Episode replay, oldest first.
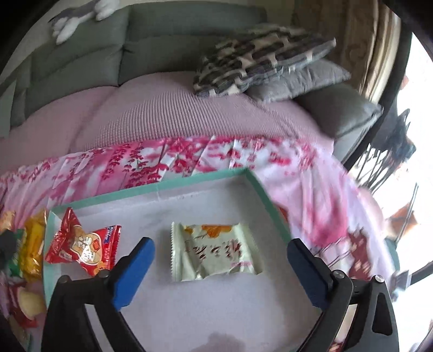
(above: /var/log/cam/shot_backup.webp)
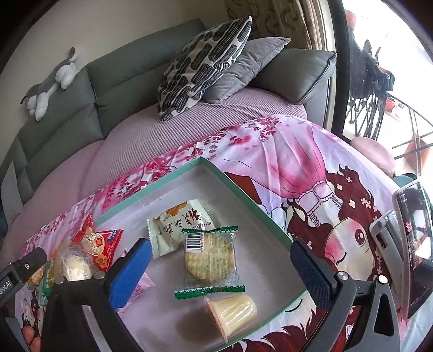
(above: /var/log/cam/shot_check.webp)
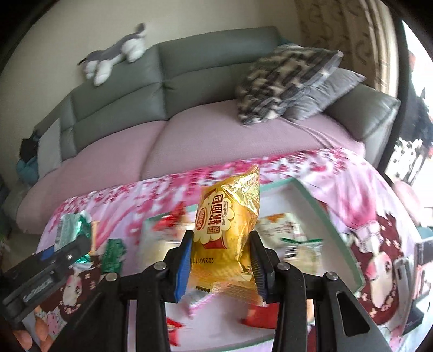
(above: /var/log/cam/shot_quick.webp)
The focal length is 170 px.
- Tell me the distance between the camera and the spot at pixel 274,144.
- 0.422 m
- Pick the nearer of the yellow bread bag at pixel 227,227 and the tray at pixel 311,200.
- the yellow bread bag
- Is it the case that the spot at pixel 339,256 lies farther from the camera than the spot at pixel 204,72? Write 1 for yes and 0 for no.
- 0
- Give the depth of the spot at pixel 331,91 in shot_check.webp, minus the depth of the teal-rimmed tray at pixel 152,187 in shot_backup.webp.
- 0.268 m
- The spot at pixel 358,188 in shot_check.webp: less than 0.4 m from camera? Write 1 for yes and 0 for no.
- 1
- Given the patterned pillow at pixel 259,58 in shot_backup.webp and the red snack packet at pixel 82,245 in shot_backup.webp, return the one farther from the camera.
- the patterned pillow
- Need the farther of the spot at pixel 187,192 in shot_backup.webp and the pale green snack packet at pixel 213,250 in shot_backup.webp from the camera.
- the spot at pixel 187,192 in shot_backup.webp
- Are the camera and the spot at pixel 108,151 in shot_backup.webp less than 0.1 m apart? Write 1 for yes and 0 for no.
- 0
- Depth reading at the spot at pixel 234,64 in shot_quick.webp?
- 0.746 m
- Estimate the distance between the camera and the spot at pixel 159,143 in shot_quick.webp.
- 0.561 m
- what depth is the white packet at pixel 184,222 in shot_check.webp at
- 0.188 m
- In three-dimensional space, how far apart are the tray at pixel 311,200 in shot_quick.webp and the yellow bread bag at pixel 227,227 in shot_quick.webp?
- 0.214 m
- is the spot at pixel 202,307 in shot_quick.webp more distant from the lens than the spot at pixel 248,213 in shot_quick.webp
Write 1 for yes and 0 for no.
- 1
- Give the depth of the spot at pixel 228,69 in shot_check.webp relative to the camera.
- 0.421 m
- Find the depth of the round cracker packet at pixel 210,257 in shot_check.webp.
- 0.149 m
